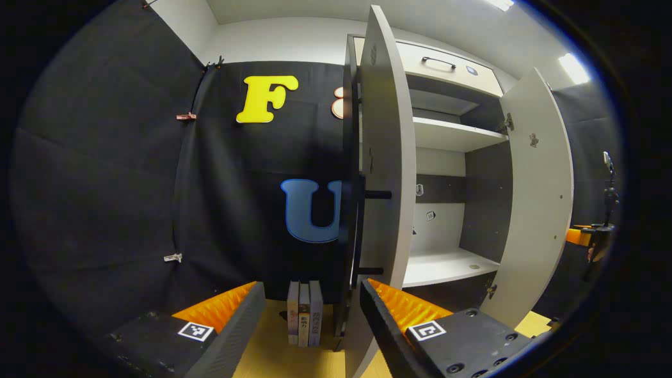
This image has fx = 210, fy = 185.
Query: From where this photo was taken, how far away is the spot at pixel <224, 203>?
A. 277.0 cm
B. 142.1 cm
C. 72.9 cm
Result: C
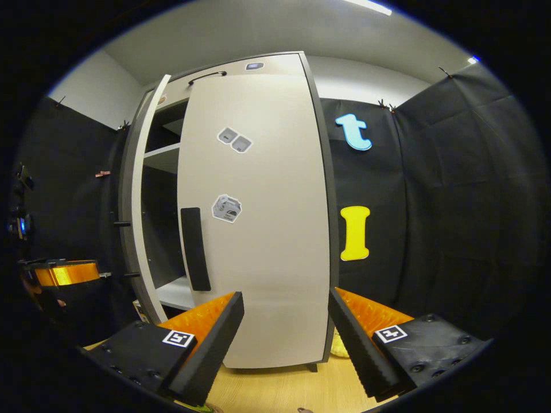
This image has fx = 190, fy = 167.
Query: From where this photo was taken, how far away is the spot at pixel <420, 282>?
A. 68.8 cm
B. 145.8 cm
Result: A
